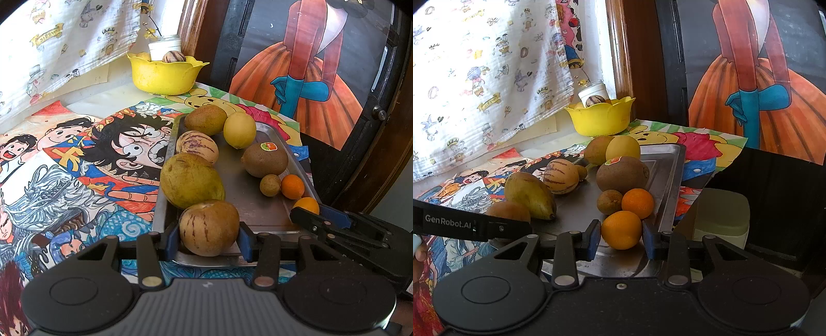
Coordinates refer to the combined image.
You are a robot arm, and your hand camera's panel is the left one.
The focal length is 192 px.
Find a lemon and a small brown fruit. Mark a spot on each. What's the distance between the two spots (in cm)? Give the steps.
Lemon: pixel (239, 130), depth ≈ 28.5 cm
Small brown fruit: pixel (270, 185), depth ≈ 22.5 cm
Gap across the image ≈ 8.6 cm
Depth gap = 28.5 - 22.5 = 6.0 cm
Distance = √(gap across the image² + depth gap²) = √(8.6² + 6.0²) = 10.5 cm
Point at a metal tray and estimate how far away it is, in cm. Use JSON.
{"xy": [258, 209], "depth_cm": 22.1}
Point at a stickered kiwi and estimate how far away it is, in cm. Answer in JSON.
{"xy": [266, 160], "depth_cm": 23.3}
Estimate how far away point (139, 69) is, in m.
0.380
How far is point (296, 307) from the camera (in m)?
0.043
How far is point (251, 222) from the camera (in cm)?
20.4
